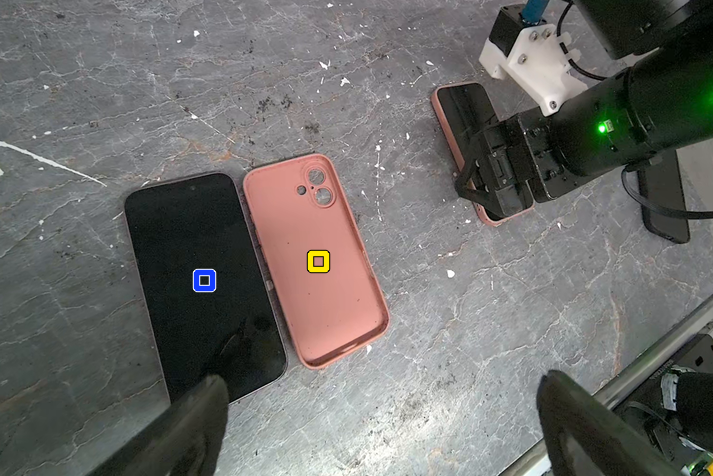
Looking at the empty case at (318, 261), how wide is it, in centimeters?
7.7 cm
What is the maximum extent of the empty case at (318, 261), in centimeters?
15.5 cm
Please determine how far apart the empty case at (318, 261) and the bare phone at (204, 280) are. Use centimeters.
8.1 cm
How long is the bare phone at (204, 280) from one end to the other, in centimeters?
14.8 cm
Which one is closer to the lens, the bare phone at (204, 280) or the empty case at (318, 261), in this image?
the bare phone
